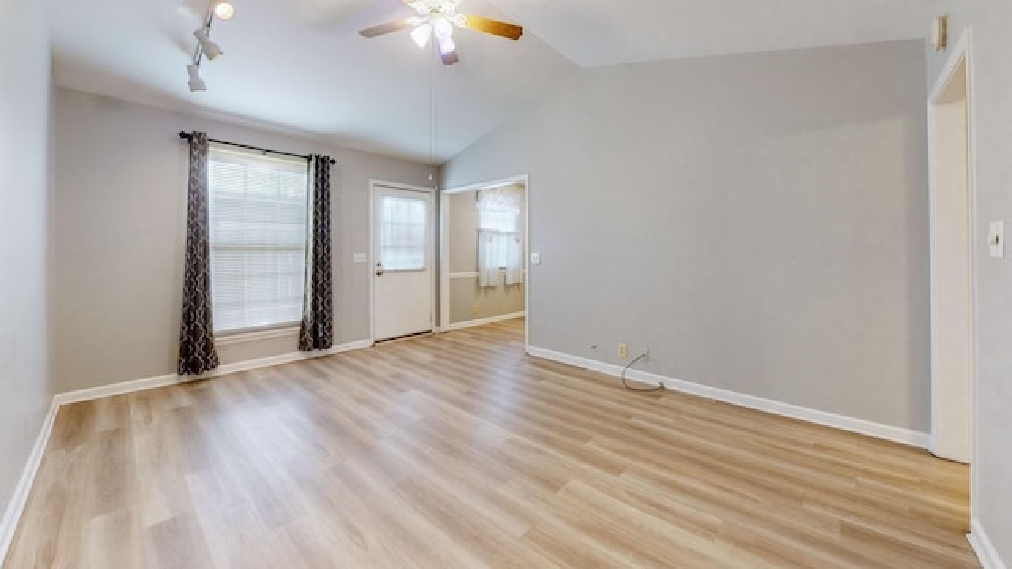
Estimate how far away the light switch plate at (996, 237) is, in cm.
138.7
